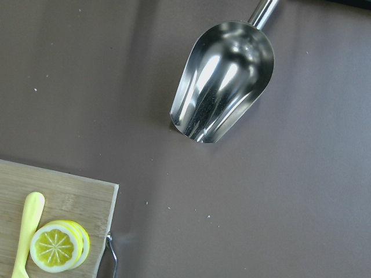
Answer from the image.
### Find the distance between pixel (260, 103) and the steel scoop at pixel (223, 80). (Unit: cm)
6.1 cm

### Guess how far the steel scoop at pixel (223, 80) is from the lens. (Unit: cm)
32.4 cm

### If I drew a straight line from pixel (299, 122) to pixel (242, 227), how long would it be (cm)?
15.4 cm

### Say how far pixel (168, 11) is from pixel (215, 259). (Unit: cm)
32.7 cm

